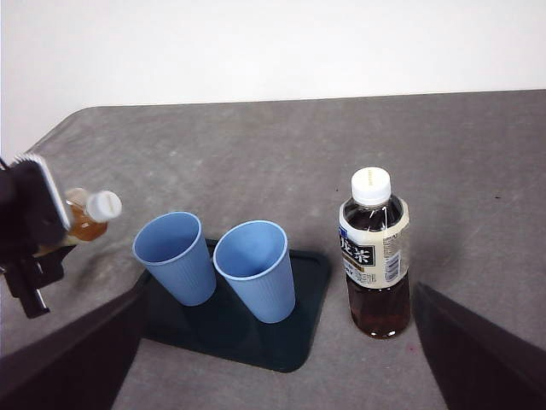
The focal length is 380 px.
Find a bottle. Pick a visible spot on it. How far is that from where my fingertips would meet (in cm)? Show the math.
Where the fingertips would meet: pixel (283, 296), depth ≈ 12.3 cm
Bottle: pixel (374, 218), depth ≈ 31.4 cm
Ahead = object depth - fingertip depth = 31.4 - 12.3 = 19.1 cm
Right of the fingertips ≈ 7.6 cm
Down from the fingertips ≈ -1.8 cm
Straight-line distance = √(ahead² + right² + down²) = √(19.1² + 7.6² + (-1.8)²) = 20.6 cm
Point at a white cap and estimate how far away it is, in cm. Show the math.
Pixel: (370, 183)
Opposite edges: (351, 186), (390, 186)
Span in pixels = 390 - 351 = 39 px
Actual span ≈ 3.0 cm
Distance from the camera = focal length × actual span / span in pixels = 380 × 3.0 / 39 = 29.2 cm
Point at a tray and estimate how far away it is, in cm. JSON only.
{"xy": [218, 328], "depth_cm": 47.2}
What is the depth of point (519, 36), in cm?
63.9
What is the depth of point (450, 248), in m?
0.490
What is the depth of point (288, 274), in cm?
42.5
